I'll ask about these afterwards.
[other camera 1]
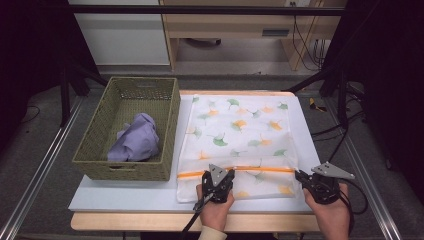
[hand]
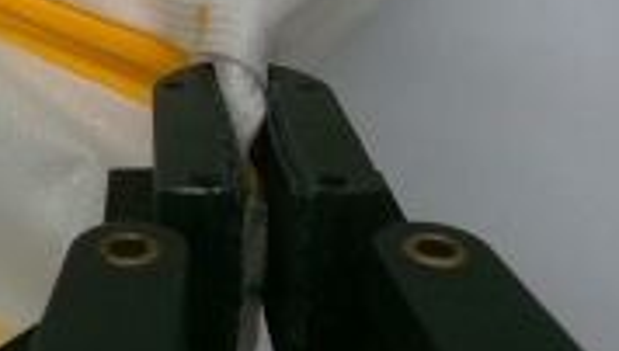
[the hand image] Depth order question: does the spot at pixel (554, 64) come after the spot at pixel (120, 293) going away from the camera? yes
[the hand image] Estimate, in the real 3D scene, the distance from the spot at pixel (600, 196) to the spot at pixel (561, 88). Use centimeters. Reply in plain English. My estimate is 3.0 cm.
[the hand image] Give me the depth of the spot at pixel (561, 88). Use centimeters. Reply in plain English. 20.7 cm.
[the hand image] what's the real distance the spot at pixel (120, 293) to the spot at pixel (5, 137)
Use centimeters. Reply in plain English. Estimated: 8.9 cm.
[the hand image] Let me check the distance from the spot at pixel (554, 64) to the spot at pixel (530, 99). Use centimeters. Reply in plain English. 1.4 cm
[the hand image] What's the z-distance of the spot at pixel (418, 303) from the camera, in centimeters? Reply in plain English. The spot at pixel (418, 303) sits about 6.7 cm away.
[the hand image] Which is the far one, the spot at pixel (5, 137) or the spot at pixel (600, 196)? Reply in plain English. That would be the spot at pixel (600, 196).
